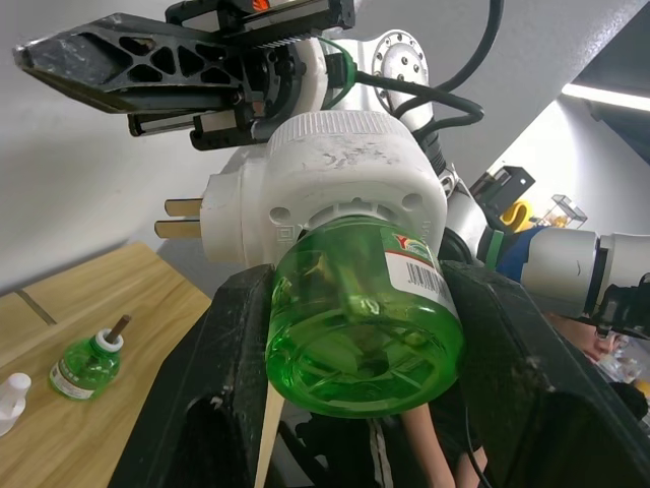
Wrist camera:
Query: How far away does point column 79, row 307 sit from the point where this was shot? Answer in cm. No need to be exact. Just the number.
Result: 39
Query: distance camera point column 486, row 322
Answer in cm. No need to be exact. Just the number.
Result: 7
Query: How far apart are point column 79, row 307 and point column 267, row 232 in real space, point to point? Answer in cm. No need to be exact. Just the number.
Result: 37
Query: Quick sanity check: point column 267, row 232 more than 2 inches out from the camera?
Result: yes
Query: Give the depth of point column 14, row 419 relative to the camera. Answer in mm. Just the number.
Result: 263
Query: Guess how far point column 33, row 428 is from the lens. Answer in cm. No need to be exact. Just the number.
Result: 28
